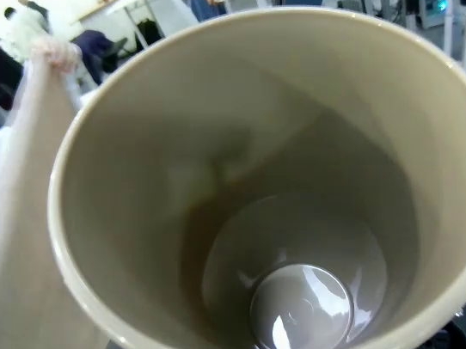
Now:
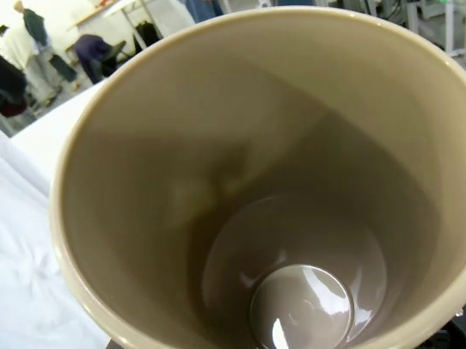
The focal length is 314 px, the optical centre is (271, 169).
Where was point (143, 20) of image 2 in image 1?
[145, 18]
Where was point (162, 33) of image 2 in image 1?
[163, 31]
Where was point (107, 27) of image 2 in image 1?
[109, 24]
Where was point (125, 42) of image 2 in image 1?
[126, 39]
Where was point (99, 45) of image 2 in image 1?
[100, 41]
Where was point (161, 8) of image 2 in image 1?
[163, 7]
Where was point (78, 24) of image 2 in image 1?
[81, 19]
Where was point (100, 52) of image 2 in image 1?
[101, 47]
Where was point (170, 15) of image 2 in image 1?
[173, 15]
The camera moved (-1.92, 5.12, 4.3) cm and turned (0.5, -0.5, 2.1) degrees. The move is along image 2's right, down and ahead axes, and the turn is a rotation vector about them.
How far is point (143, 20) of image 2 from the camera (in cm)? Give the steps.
Same point in image 1: (145, 18)
Lens distortion: too large to triangulate
Depth by eye ≈ 322.1 cm
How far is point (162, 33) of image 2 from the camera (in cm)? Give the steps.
Same point in image 1: (163, 31)
Lens distortion: too large to triangulate
Depth by eye ≈ 330.4 cm
